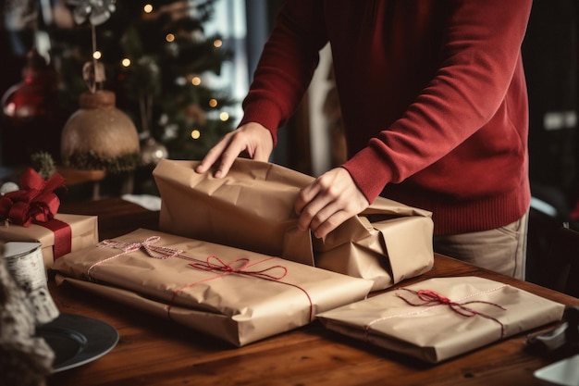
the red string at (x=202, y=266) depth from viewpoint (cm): 143.1
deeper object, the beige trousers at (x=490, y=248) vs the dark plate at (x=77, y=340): beige trousers
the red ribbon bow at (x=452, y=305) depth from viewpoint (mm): 1317
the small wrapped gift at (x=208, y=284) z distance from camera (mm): 1352
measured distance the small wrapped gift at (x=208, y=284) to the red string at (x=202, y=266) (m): 0.083
